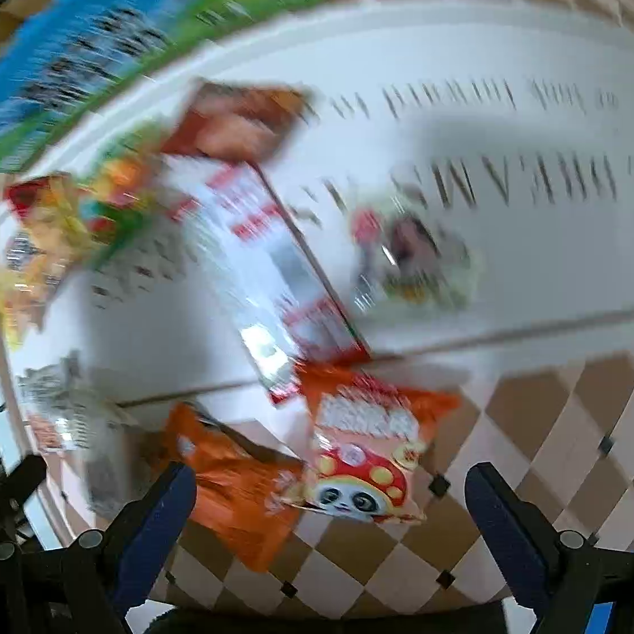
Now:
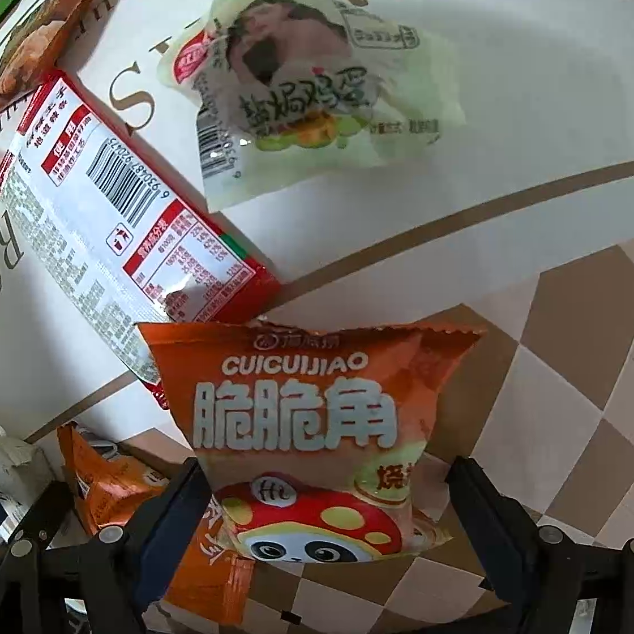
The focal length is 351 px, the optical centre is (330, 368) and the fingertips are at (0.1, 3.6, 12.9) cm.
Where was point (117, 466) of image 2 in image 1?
[216, 438]
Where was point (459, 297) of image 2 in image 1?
[457, 382]
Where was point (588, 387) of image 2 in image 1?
[522, 446]
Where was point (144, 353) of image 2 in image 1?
[281, 373]
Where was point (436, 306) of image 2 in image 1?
[444, 384]
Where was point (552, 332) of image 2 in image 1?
[504, 409]
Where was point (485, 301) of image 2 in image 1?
[469, 386]
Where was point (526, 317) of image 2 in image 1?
[489, 398]
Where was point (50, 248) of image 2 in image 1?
[225, 286]
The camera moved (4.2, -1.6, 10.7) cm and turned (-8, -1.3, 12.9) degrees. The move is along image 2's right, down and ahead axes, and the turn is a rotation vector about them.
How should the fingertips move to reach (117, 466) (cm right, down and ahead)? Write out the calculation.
In image 1: (216, 438)
Lens distortion: too large to triangulate
Depth ~ 14.0 cm
Right of the camera ~ -10.2 cm
Down from the camera ~ 4.7 cm
From the fingertips = (right, down, depth) - fingertips = (-10.2, 4.7, 14.0) - (0.1, 3.6, 12.9) = (-10.3, 1.1, 1.1) cm
Between the fingers? no
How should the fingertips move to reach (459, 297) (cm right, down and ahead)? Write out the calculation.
In image 1: (457, 382)
Lens distortion: small
With the camera's turn undone = (457, 382) rotated by (8, 1.3, -12.9) degrees = (462, 303)
Parallax in y = 303 - 297 = 6 px, too small to triangulate
Depth ~ 11.0 cm
Right of the camera ~ 4.3 cm
Down from the camera ~ -2.4 cm
From the fingertips = (right, down, depth) - fingertips = (4.3, -2.4, 11.0) - (0.1, 3.6, 12.9) = (4.2, -6.0, -1.9) cm
Between the fingers? no
